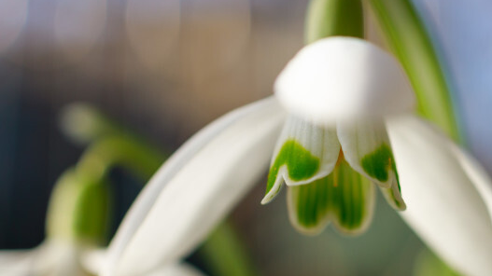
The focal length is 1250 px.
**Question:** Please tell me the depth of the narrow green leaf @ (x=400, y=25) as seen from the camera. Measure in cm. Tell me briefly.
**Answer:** The narrow green leaf @ (x=400, y=25) appears at a camera distance of 11 cm.

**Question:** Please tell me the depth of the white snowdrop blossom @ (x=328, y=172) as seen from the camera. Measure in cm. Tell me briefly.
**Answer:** The white snowdrop blossom @ (x=328, y=172) appears at a camera distance of 11 cm.

